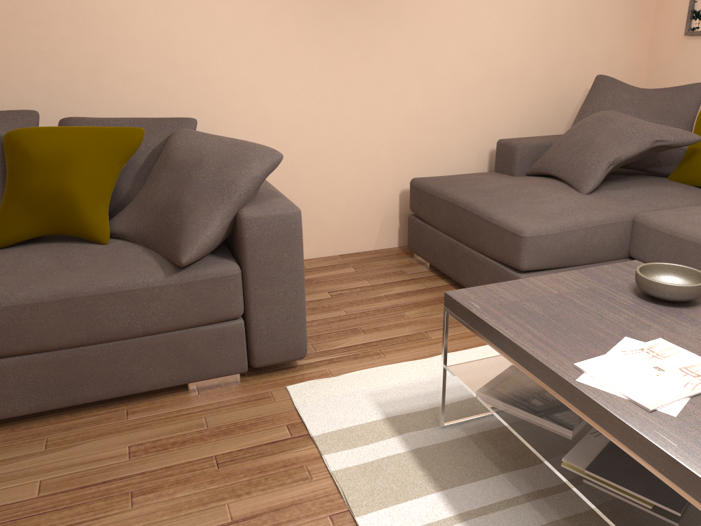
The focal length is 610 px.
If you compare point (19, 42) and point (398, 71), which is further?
point (398, 71)

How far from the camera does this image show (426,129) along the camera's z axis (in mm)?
4154

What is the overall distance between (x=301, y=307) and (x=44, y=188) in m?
1.19

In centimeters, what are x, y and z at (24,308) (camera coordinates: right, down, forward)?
(-118, 16, 220)

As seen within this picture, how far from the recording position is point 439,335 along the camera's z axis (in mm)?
3030

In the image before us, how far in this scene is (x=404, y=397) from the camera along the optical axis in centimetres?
249

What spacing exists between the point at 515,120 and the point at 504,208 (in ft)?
4.81

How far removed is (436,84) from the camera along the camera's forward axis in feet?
13.4

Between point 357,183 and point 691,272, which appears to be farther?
point 357,183

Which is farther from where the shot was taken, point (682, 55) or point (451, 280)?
point (682, 55)

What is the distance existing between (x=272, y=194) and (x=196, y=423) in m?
1.01

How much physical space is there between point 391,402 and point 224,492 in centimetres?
77

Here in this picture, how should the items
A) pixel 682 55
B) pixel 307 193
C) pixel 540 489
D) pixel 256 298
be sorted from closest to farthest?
pixel 540 489 → pixel 256 298 → pixel 307 193 → pixel 682 55

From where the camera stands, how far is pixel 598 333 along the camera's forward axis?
180 cm

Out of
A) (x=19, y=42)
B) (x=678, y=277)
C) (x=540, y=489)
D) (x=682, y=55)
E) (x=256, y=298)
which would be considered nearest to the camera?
(x=540, y=489)

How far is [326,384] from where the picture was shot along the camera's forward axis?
8.50ft

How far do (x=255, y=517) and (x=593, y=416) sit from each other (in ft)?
3.48

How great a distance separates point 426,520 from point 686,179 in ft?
8.95

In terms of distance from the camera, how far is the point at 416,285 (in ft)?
12.0

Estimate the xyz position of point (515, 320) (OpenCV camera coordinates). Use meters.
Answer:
(0.52, 0.18, 1.89)

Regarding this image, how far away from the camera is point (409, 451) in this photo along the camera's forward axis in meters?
2.16

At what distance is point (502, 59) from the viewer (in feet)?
13.7

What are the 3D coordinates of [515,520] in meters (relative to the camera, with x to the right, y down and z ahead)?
(0.50, 0.78, 1.84)
